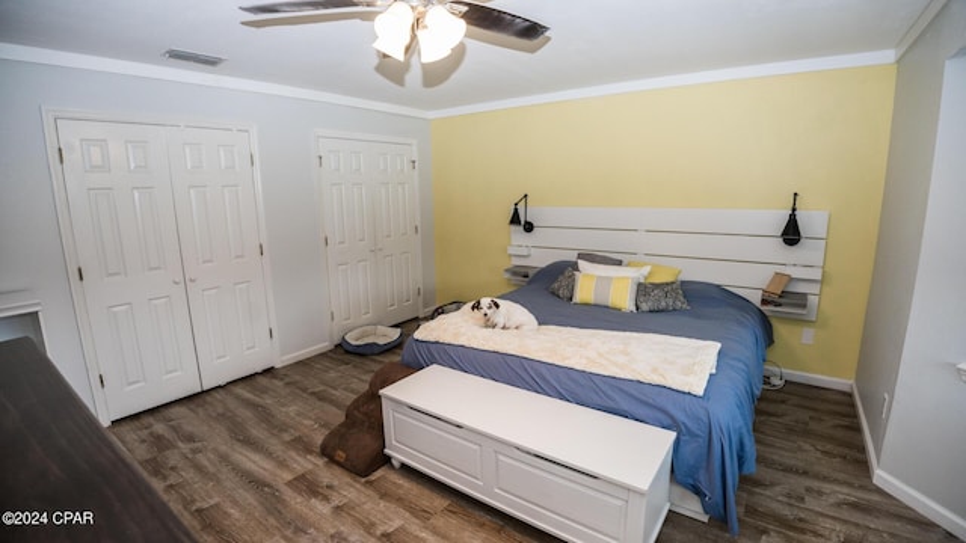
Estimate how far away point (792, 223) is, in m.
3.164
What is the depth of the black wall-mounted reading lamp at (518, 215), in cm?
443.4
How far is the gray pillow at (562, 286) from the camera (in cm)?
361.5
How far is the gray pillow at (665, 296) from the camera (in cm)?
319.9
